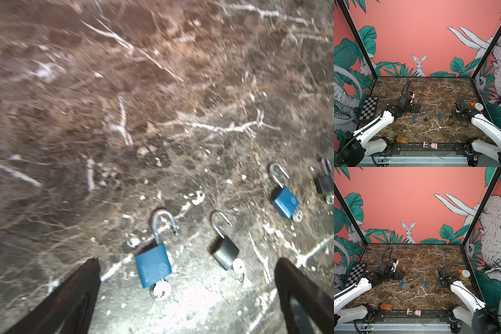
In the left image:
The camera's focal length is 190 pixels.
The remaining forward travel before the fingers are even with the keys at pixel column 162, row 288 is 0.075 m.
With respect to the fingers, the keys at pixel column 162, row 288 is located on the left.
